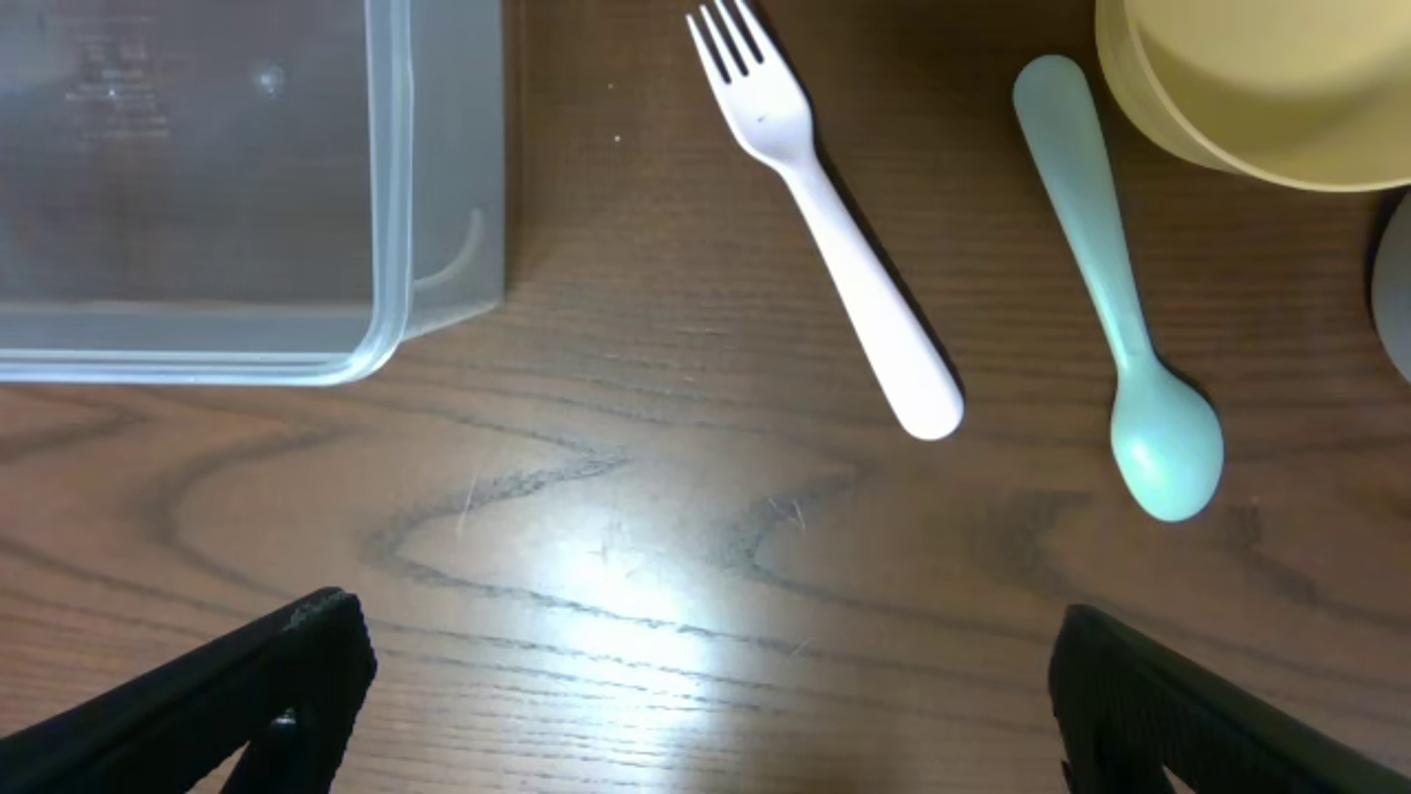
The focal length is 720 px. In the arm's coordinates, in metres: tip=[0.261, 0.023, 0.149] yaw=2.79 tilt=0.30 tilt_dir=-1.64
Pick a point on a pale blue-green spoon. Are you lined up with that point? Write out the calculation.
Pale blue-green spoon: at (1169, 442)
Going straight down, the gripper lands at: (740, 428)
Offset right in the image ≈ 0.141 m
Offset up in the image ≈ 0.001 m
Image right, in the arm's axes = (cos(yaw), sin(yaw)) = (cos(2.79), sin(2.79)) = (-0.939, 0.344)
Image up, in the arm's axes = (-sin(yaw), cos(yaw)) = (-0.344, -0.939)
Move = offset right · image right + offset up · image up = 0.141 · (-0.939, 0.344) + 0.001 · (-0.344, -0.939) = (-0.133, 0.048) m
New position = tip + move = (0.261, 0.023) + (-0.133, 0.048) = (0.128, 0.071) m
Length of the move = √((-0.133)² + 0.048²) = 0.141 m
Lined up (within 0.02 m)? 0.141 ≥ 0.02, so no
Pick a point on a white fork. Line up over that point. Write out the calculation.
White fork: at (757, 89)
Going straight down, the gripper lands at: (740, 428)
Offset right in the image ≈ 0.004 m
Offset up in the image ≈ 0.113 m
Image right, in the arm's axes = (cos(yaw), sin(yaw)) = (cos(2.79), sin(2.79)) = (-0.939, 0.344)
Image up, in the arm's axes = (-sin(yaw), cos(yaw)) = (-0.344, -0.939)
Move = offset right · image right + offset up · image up = 0.004 · (-0.939, 0.344) + 0.113 · (-0.344, -0.939) = (-0.043, -0.105) m
New position = tip + move = (0.261, 0.023) + (-0.043, -0.105) = (0.218, -0.082) m
Length of the move = √((-0.043)² + (-0.105)²) = 0.113 m
Lined up before the move (within 0.02 m)? 0.113 ≥ 0.02, so no
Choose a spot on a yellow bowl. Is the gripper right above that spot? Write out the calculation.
Yellow bowl: at (1262, 84)
Going straight down, the gripper lands at: (740, 428)
Offset right in the image ≈ 0.160 m
Offset up in the image ≈ 0.113 m
Image right, in the arm's axes = (cos(yaw), sin(yaw)) = (cos(2.79), sin(2.79)) = (-0.939, 0.344)
Image up, in the arm's axes = (-sin(yaw), cos(yaw)) = (-0.344, -0.939)
Move = offset right · image right + offset up · image up = 0.160 · (-0.939, 0.344) + 0.113 · (-0.344, -0.939) = (-0.189, -0.051) m
New position = tip + move = (0.261, 0.023) + (-0.189, -0.051) = (0.072, -0.028) m
Length of the move = √((-0.189)² + (-0.051)²) = 0.196 m
Lined up (within 0.02 m)? 0.196 ≥ 0.02, so no
